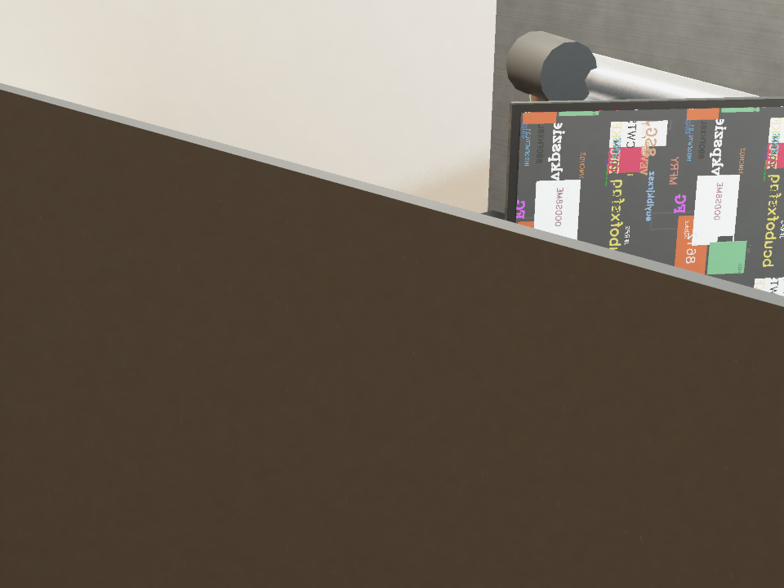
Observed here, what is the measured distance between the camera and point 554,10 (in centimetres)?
258.7

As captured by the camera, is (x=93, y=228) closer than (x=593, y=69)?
Yes

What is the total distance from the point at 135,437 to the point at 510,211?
1.507ft

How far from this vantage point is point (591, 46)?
2548 millimetres

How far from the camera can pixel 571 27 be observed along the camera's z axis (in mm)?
2570

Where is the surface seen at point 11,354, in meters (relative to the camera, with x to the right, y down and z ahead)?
(-0.430, 0.069, 1.783)

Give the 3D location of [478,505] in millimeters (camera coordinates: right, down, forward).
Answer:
(71, 172, 1287)

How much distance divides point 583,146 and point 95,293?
52.5 centimetres

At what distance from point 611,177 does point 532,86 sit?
0.343 meters

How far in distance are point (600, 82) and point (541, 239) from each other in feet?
2.305

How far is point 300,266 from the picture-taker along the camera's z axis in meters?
1.386

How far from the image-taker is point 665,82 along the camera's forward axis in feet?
6.061

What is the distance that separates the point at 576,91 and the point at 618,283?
739 millimetres

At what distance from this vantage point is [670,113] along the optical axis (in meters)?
1.514

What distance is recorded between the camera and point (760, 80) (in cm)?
233.8

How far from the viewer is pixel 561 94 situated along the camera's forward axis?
1.829m

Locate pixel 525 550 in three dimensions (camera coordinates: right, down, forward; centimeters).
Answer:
(10.7, 20.5, 125.9)

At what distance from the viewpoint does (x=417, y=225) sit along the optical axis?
1271 mm

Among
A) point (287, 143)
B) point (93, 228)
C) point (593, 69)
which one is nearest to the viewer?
point (93, 228)

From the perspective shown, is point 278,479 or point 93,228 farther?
point 93,228

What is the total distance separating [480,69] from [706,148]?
420.6cm

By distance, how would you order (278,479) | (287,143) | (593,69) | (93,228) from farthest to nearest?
(287,143) > (593,69) > (93,228) > (278,479)
